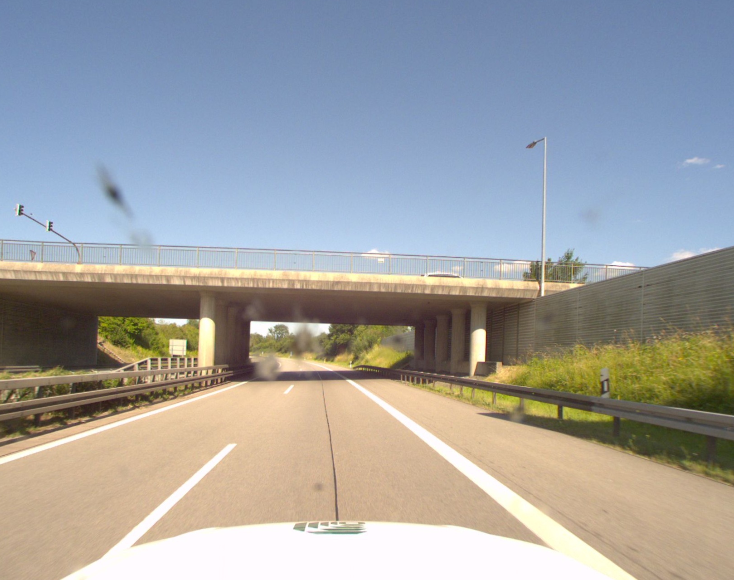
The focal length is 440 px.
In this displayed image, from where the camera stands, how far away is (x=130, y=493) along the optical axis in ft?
15.2

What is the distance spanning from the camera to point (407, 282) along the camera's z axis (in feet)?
81.2

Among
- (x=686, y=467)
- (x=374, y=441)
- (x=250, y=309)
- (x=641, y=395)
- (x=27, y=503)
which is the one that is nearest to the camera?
(x=27, y=503)

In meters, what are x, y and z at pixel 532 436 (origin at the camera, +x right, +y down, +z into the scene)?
(3.08, 2.74, 8.37)

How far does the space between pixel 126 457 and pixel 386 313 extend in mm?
28136

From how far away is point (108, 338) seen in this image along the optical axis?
50623mm

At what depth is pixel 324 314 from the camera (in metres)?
35.6

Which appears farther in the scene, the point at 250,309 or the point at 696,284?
the point at 250,309

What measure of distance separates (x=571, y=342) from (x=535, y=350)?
3.49 meters

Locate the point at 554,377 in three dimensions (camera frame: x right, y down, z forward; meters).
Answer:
(7.20, 3.44, 17.67)

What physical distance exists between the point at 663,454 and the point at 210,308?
23029 millimetres

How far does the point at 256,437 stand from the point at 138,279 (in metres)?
18.3

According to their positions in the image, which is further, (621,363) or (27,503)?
(621,363)

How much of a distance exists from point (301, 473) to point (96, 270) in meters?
22.3

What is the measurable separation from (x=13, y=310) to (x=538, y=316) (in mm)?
34624

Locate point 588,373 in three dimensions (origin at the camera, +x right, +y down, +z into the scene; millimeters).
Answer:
(7699, 2988, 16089)

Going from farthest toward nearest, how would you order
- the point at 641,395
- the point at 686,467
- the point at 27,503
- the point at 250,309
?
the point at 250,309 → the point at 641,395 → the point at 686,467 → the point at 27,503

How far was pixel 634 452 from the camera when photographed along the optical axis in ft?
23.0

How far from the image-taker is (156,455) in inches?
261

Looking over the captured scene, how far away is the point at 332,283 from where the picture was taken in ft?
79.5

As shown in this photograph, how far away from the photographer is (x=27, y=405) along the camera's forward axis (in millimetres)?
7937

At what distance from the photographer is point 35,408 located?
830 cm

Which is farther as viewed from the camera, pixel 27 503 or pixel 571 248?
pixel 571 248
